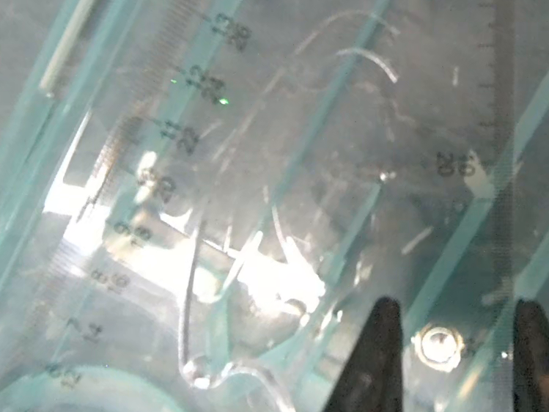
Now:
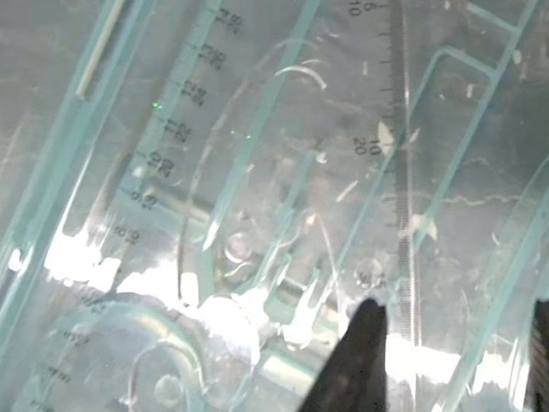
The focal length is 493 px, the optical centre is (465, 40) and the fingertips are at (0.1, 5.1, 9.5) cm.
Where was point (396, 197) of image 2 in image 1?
[484, 251]
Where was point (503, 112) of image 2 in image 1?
out of view
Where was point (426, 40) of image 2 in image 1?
[543, 44]
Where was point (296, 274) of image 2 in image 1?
[343, 342]
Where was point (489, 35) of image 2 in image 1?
out of view
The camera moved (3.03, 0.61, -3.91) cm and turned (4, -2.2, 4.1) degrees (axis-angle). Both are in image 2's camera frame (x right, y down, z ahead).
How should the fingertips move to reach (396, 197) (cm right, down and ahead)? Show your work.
Match in image 1: (484, 251)
Lens distortion: small
Without the rotation = (484, 251) rotated by (-4, 2.2, -4.1) degrees = (521, 291)
Parallax in x = 521 - 396 = 125 px
Pixels from centre = 521 - 465 = 56 px
Depth = (focal length · move right - pixels from centre · move ahead) / parallax = (493 · 3.03 - 56 · (-3.91)) / 125 = (1493.79 - (-218.96)) / 125 = 1712.75 / 125 = 13.7 cm
Right of the camera ≈ -1.9 cm
Down from the camera ≈ 4.1 cm
From the fingertips = (right, down, depth) - fingertips = (-1.9, 4.1, 13.7) - (0.1, 5.1, 9.5) = (-2.0, -1.0, 4.2) cm
Between the fingers? no
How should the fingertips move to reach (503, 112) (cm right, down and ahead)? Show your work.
Match in image 1: out of view, so can't triangulate
Estimated depth ≈ 13.7 cm
Right of the camera = (x - centre x) · depth / focal length = (503 - 465) · 13.7 / 493 = 1.1 cm
Down from the camera = (y - centre y) · depth / focal length = (112 - 40) · 13.7 / 493 = 2.0 cm
From the fingertips = (right, down, depth) - fingertips = (1.1, 2.0, 13.7) - (0.1, 5.1, 9.5) = (1.0, -3.1, 4.2) cm
Between the fingers? no
